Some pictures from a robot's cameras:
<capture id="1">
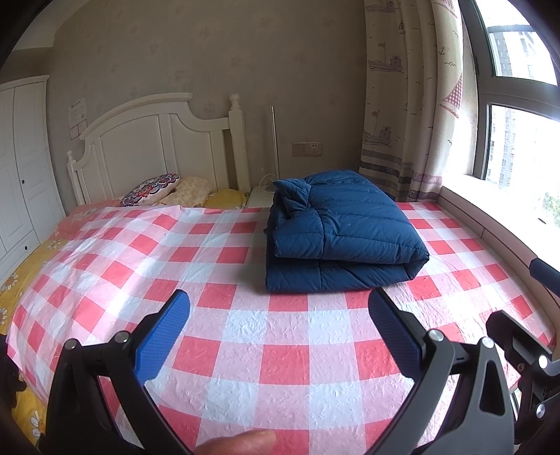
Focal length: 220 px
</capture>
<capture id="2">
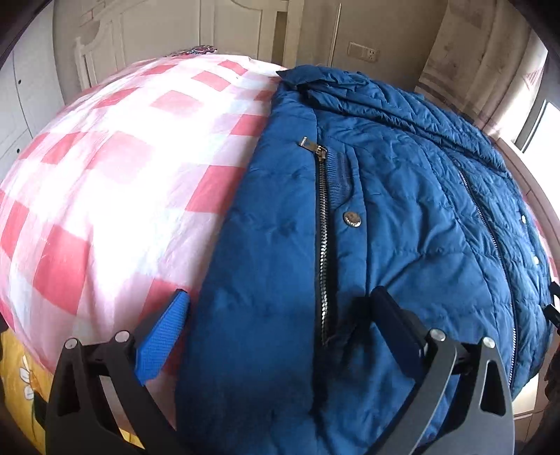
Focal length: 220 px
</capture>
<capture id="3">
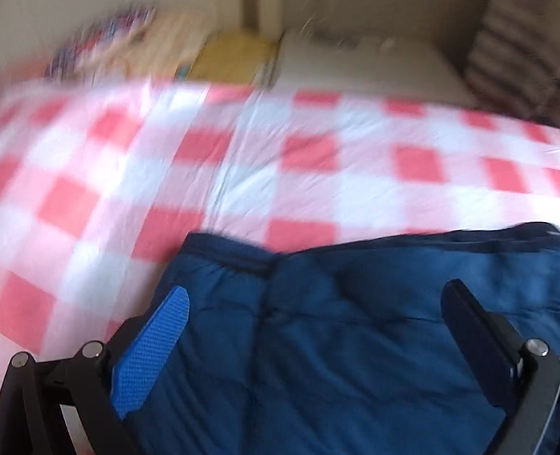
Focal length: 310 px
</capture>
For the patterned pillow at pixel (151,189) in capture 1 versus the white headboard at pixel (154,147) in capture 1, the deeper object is the white headboard.
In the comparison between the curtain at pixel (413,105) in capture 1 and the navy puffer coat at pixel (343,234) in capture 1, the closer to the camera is the navy puffer coat.
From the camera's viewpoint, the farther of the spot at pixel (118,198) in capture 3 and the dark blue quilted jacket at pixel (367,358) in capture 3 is the spot at pixel (118,198) in capture 3.
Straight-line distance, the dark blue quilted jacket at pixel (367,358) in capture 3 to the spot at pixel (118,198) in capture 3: 256 mm.
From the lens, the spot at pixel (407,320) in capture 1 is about 77 mm away.
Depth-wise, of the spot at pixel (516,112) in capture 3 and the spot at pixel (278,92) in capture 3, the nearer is the spot at pixel (278,92) in capture 3.
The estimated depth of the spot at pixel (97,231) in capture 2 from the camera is 119 mm.
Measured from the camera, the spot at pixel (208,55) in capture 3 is 751 mm away.
